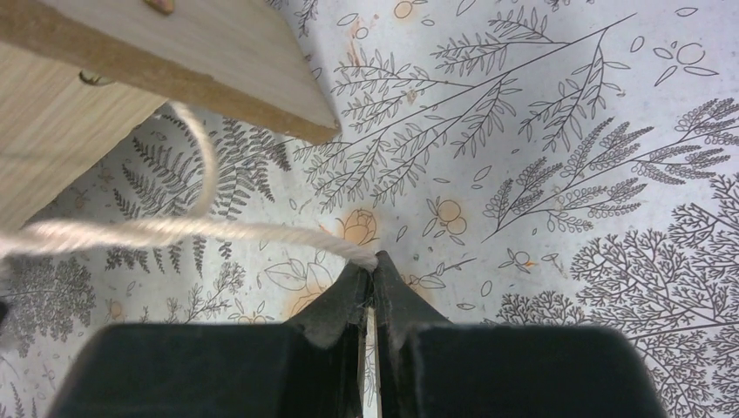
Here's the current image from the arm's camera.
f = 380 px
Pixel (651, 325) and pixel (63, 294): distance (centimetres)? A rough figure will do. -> 35
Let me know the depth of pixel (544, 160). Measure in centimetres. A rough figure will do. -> 16
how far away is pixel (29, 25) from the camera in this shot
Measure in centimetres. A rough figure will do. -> 7
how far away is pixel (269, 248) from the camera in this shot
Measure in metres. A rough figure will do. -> 0.20
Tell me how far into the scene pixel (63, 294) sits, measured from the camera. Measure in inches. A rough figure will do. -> 10
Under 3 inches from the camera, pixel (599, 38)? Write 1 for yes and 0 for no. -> 0
